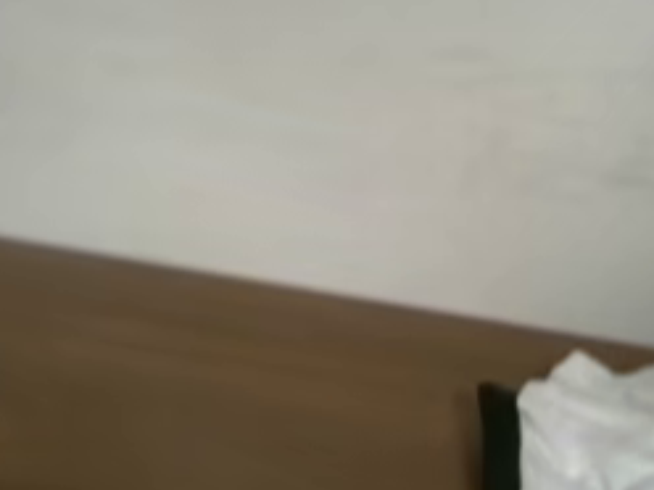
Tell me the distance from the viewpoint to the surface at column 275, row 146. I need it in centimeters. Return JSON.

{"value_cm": 63.9}

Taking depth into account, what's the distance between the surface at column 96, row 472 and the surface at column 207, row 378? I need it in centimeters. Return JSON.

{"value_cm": 10.8}

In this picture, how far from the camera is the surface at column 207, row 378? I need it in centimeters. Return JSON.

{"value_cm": 57.6}

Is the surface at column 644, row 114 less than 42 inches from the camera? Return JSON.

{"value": true}

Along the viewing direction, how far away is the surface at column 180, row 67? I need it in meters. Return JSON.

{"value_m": 0.622}

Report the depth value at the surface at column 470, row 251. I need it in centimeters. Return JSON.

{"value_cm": 64.9}

